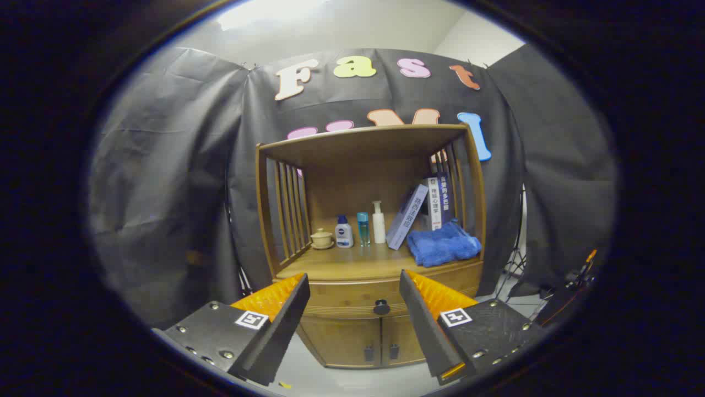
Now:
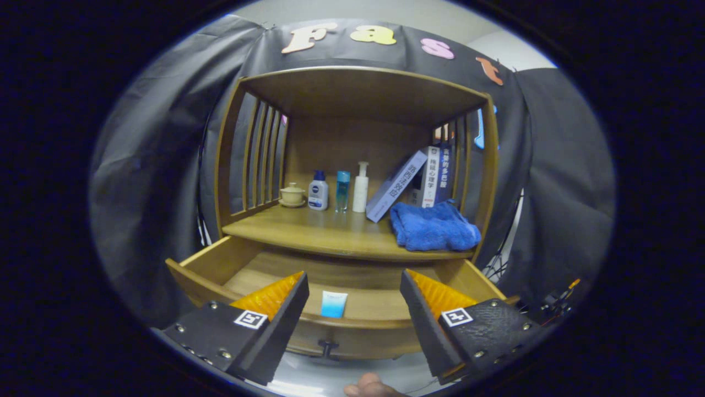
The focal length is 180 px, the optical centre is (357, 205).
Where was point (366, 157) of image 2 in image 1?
[377, 194]
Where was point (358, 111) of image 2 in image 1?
[362, 167]
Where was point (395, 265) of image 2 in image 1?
hidden
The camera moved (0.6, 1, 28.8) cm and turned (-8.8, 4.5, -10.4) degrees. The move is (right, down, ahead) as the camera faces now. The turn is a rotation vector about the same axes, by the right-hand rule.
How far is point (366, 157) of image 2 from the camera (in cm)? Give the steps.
Same point in image 1: (377, 194)
Lens distortion: too large to triangulate
Depth by eye ≈ 59.7 cm
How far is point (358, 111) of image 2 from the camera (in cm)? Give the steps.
Same point in image 1: (362, 167)
Lens distortion: too large to triangulate
Depth by eye ≈ 48.4 cm
